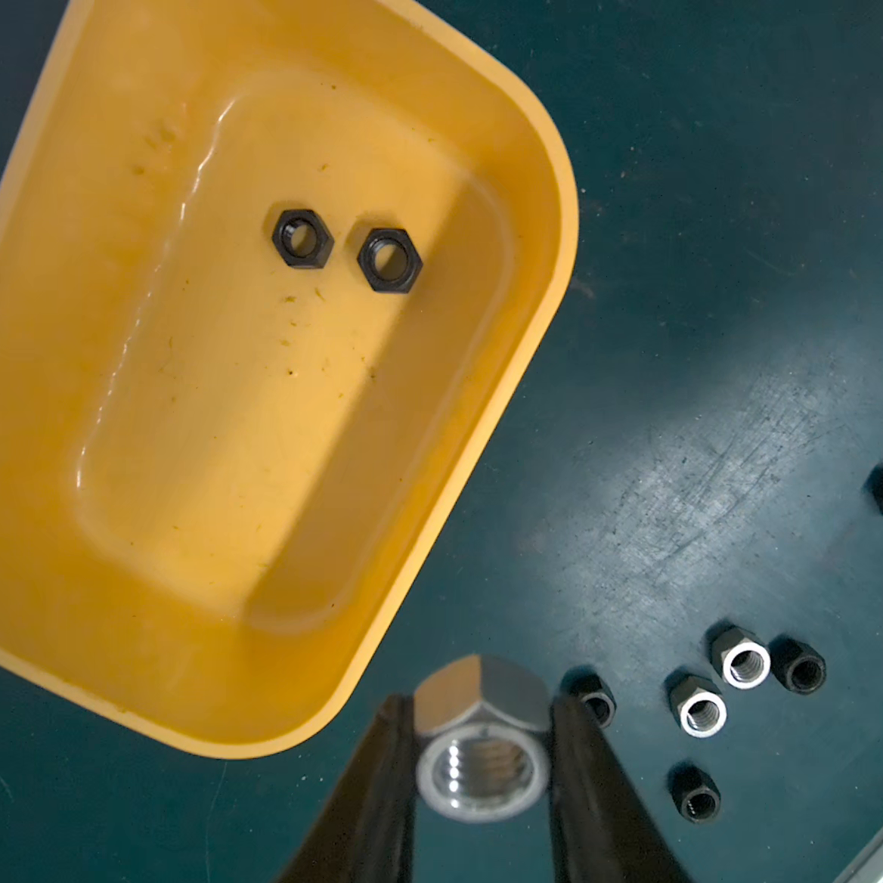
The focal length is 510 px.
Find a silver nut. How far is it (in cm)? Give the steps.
Pixel: (481, 704)
Edge pixels: (482, 655), (482, 822)
Size in the image = 822 - 655 = 167 px
Physical size ~ 2.7 cm
Distance from the camera = focal length * physical size / size in the image = 510 * 2.7 / 167 = 8.2 cm
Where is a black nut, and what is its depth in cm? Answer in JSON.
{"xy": [390, 275], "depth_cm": 21.8}
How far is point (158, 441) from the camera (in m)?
0.230
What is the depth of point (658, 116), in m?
0.214
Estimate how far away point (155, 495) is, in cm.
23.4
